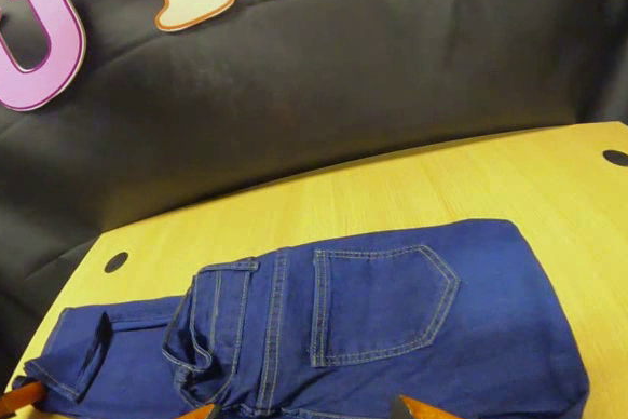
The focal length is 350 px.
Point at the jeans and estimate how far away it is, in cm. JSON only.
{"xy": [330, 325], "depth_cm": 28.7}
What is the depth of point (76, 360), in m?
0.362
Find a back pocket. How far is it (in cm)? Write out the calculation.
Pixel: (383, 289)
Opposite edges: (314, 308), (452, 301)
Size in the image = sqrt((452 - 314)^2 + (308 - 301)^2) = 138 px
Actual size: about 12.0 cm
Depth = focal length * actual size / size in the image = 350 * 12.0 / 138 = 30.4 cm
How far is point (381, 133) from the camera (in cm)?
51.5
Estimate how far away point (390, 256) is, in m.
0.330
